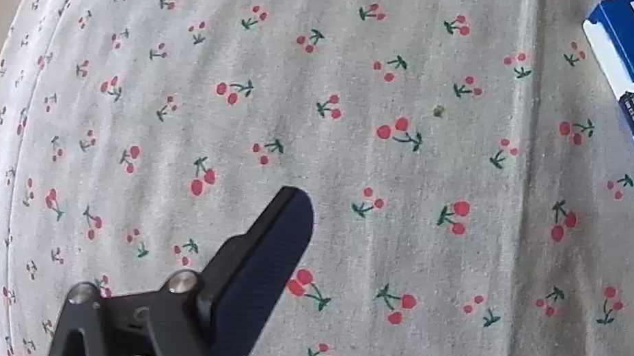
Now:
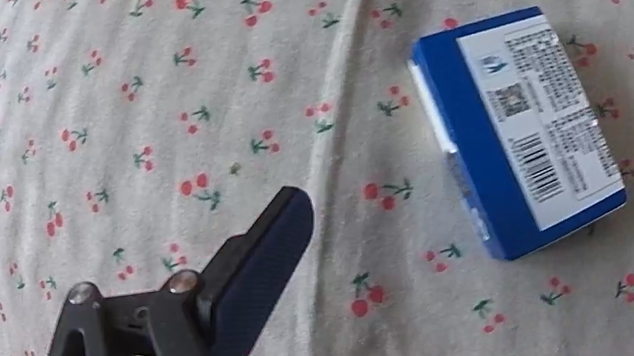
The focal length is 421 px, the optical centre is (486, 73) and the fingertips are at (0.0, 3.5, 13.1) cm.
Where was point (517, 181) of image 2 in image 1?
out of view
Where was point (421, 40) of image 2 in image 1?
[601, 3]
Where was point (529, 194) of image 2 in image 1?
out of view
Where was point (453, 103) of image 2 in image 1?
out of view
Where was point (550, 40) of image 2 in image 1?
out of view
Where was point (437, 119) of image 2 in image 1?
[619, 66]
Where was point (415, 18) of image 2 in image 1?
out of view
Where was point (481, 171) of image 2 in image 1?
out of view
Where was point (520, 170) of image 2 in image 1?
out of view
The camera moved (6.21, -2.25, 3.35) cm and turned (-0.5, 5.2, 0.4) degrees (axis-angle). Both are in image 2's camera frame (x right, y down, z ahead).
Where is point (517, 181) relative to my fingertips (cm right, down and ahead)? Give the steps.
Same point in image 1: out of view, so can't triangulate
Estimated depth ≈ 14.7 cm
Right of the camera = (x - centre x) · depth / focal length = (517 - 486) · 14.7 / 421 = 1.1 cm
Down from the camera = (y - centre y) · depth / focal length = (181 - 73) · 14.7 / 421 = 3.8 cm
From the fingertips = (right, down, depth) - fingertips = (1.1, 3.8, 14.7) - (0.0, 3.5, 13.1) = (1.1, 0.3, 1.6) cm
Between the fingers? maybe
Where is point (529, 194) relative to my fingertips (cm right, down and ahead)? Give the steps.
Same point in image 1: out of view, so can't triangulate
Estimated depth ≈ 14.6 cm
Right of the camera = (x - centre x) · depth / focal length = (529 - 486) · 14.6 / 421 = 1.5 cm
Down from the camera = (y - centre y) · depth / focal length = (194 - 73) · 14.6 / 421 = 4.2 cm
From the fingertips = (right, down, depth) - fingertips = (1.5, 4.2, 14.6) - (0.0, 3.5, 13.1) = (1.5, 0.7, 1.5) cm
Between the fingers? maybe
